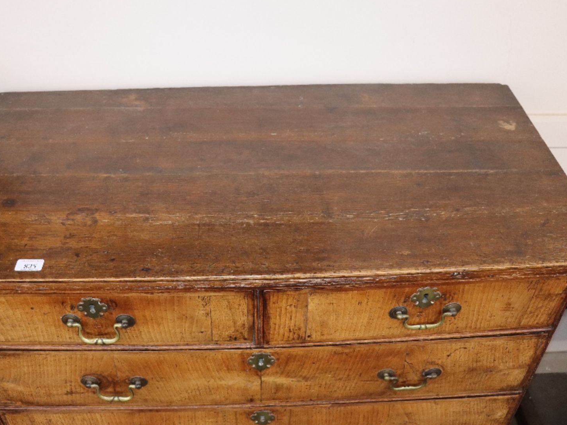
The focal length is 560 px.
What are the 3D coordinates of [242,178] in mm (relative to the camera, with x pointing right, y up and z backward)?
(-89, 75, -1216)

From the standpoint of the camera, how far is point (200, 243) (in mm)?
1066

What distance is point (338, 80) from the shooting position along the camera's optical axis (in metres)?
1.54

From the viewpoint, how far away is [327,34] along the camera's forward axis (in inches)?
57.3

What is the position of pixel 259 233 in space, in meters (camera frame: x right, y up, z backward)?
(-0.05, -0.04, -1.09)

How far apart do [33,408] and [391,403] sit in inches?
33.2

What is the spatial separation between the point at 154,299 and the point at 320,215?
0.37m

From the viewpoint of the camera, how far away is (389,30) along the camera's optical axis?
1.46 metres

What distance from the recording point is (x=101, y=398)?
1281mm

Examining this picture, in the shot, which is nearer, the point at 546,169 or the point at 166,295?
the point at 166,295

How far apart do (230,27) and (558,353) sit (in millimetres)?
1791

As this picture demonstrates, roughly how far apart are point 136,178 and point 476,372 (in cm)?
88

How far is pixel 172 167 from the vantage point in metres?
1.24

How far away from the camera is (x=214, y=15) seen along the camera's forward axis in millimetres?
1404

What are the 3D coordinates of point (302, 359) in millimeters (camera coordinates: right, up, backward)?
(41, -319, -1231)

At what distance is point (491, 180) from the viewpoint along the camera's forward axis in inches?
48.7

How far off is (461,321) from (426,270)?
9.0 inches

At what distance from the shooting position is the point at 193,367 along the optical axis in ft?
4.03

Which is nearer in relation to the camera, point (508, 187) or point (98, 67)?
point (508, 187)

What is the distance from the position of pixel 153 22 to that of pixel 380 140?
640mm

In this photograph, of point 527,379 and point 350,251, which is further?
point 527,379
